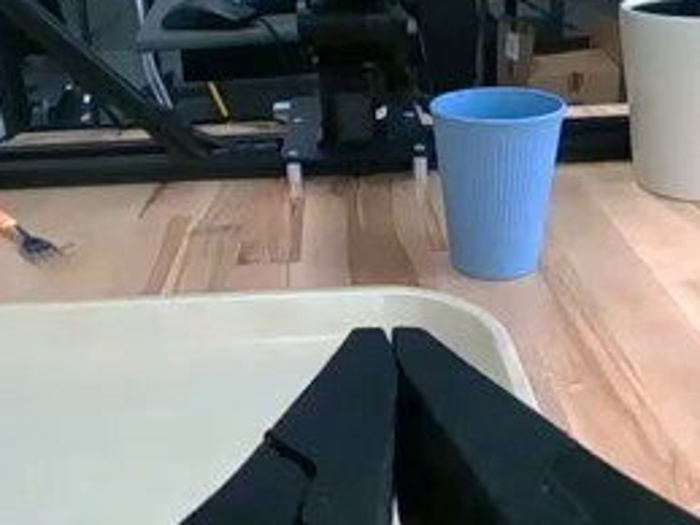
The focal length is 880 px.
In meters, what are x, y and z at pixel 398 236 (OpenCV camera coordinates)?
(0.033, -0.019, 0.623)

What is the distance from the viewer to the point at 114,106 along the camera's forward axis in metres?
0.730

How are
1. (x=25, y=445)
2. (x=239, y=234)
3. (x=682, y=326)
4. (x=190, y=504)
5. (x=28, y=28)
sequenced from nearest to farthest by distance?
1. (x=190, y=504)
2. (x=25, y=445)
3. (x=682, y=326)
4. (x=239, y=234)
5. (x=28, y=28)

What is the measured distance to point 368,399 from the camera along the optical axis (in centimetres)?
8.4

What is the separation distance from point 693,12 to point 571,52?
9.599ft

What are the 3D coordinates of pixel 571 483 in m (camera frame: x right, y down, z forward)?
(0.017, 0.017, 0.069)

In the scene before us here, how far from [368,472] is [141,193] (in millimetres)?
687

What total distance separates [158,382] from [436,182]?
0.340 metres

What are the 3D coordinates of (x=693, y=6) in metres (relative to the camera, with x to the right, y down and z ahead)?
(0.264, -0.198, 0.680)

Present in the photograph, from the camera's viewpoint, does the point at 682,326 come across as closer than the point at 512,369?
No

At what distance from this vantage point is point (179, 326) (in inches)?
19.19

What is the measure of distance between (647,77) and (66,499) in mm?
491

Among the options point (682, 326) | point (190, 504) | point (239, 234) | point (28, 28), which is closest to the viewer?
point (190, 504)

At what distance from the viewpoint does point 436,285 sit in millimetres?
549

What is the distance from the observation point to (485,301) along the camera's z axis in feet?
1.730

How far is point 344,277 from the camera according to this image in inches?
22.27

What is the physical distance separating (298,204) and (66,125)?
335 millimetres

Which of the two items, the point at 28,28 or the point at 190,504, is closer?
the point at 190,504

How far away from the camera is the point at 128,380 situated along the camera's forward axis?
0.459 metres

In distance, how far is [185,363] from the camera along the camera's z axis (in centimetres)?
47.0

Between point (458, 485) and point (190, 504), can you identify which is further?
point (190, 504)

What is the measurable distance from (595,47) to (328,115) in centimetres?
298.3

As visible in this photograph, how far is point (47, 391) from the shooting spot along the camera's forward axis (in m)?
0.453
